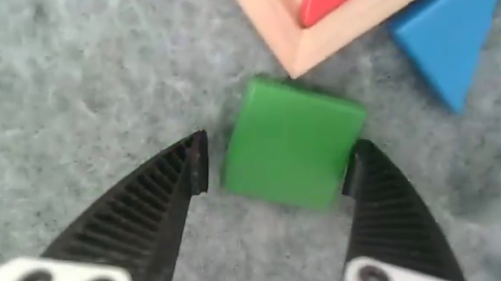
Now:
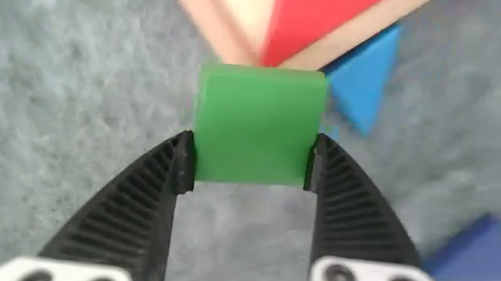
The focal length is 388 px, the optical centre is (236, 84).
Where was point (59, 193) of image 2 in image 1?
[37, 203]
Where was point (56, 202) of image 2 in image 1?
[35, 215]
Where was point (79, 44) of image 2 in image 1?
[43, 0]
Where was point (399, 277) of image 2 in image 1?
on the gripper
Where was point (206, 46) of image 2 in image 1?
out of view
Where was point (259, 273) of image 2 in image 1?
out of view
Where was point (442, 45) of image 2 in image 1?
out of view
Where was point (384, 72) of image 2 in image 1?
[481, 18]
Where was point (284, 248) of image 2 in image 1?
[335, 263]
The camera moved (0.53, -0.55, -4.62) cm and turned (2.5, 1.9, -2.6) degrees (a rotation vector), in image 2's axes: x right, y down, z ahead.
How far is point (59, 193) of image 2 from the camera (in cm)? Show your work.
Same point in image 1: (37, 203)
Lens distortion: small
With the camera's turn undone = (37, 203) rotated by (-2.5, -1.9, 2.6) degrees = (12, 214)
Disparity in x = 12 - 59 = -47 px
Pixels from centre = 12 - 236 = -224 px
Depth = (focal length * move right - pixels from centre * move ahead) / disparity = (388 * 0.53 - (-224) * (-4.62)) / (-47) = (205.64 - 1034.88) / (-47) = -829.24 / (-47) = 17.6 cm
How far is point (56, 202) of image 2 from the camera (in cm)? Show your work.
Same point in image 1: (35, 215)
Lens distortion: small
With the camera's turn undone = (35, 215) rotated by (-2.5, -1.9, 2.6) degrees = (9, 227)
Disparity in x = 9 - 56 = -47 px
Pixels from centre = 9 - 236 = -227 px
Depth = (focal length * move right - pixels from centre * move ahead) / disparity = (388 * 0.53 - (-227) * (-4.62)) / (-47) = (205.64 - 1048.74) / (-47) = -843.1 / (-47) = 17.9 cm
